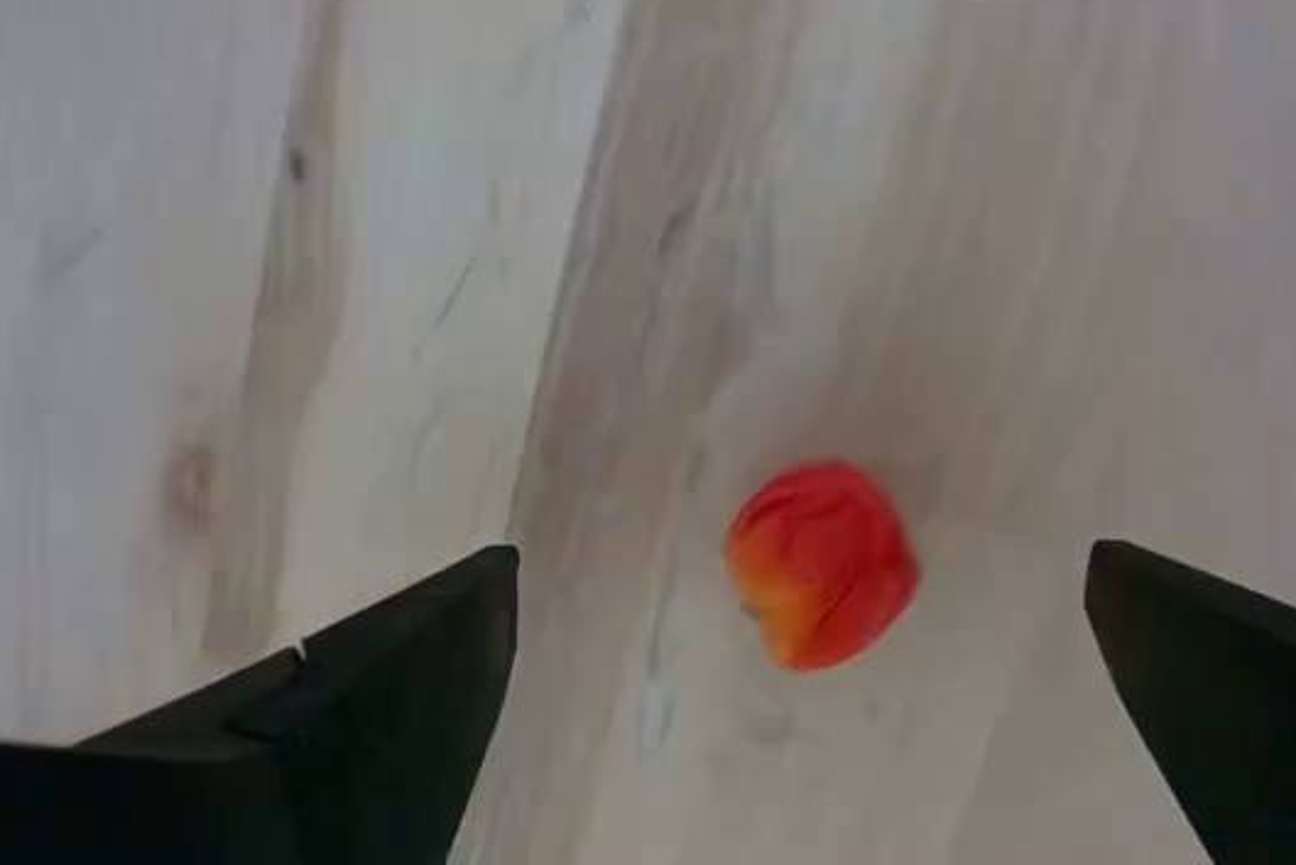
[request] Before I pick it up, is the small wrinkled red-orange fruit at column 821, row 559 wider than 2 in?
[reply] no
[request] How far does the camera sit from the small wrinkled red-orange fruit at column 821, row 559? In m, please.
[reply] The camera is 0.11 m from the small wrinkled red-orange fruit at column 821, row 559.
